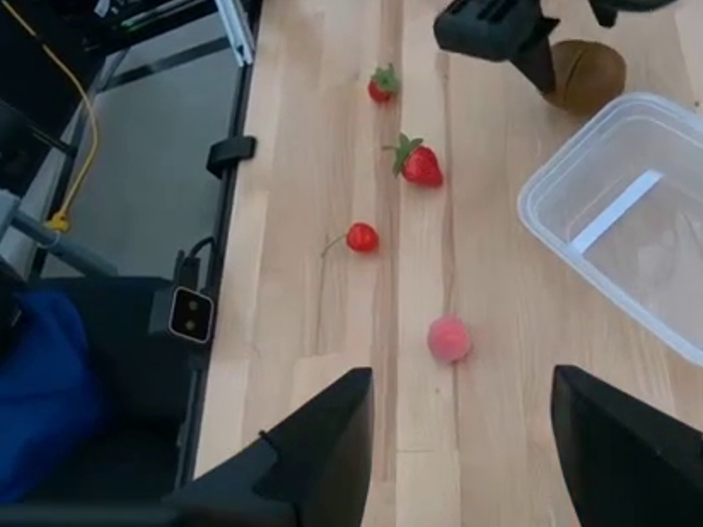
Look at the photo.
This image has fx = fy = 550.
With the gripper camera fixed, should the brown round fruit at (589, 63) be shifted right or left to centre it horizontally? Format: JSON
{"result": "left"}
In terms of the image's left and right, which way does the red strawberry at (415, 157) go to reach the brown round fruit at (589, 63)? Format: JSON
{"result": "right"}
The brown round fruit at (589, 63) doesn't move. Which direction in the frame, up or down, does the pink fruit at (449, 336) have to travel to reach it? Format: JSON
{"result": "up"}
Compared to the pink fruit at (449, 336), is the brown round fruit at (589, 63) more to the left or to the right in this photo? Format: JSON
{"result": "right"}
In image coordinates, must the brown round fruit at (589, 63) move up or down to reach the red strawberry at (415, 157)? Format: JSON
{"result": "down"}
